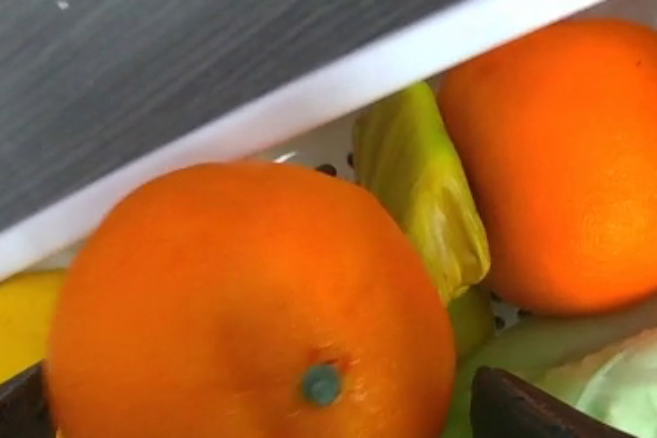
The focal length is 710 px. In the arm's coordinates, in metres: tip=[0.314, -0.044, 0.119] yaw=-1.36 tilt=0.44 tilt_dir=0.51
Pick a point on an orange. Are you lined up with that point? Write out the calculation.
Orange: pixel (248, 348)
Where the gripper would land: (273, 376)
Error right in the picture ≈ 0.002 m
Error up in the picture ≈ 0.026 m
Picture right, in the arm's axes = (cos(yaw), sin(yaw)) = (cos(-1.36), sin(-1.36)) = (0.209, -0.978)
Picture up, in the arm's axes = (-sin(yaw), cos(yaw)) = (0.978, 0.209)
Move = error right × picture right + error up × picture up = 0.002 × (0.209, -0.978) + 0.026 × (0.978, 0.209) = (0.026, 0.003) m
Goal = tip + move = (0.314, -0.044) + (0.026, 0.003) = (0.340, -0.041) m
Length of the move = √(0.026² + 0.003²) = 0.026 m
Lined up (within 0.02 m)? 0.026 ≥ 0.02, so no
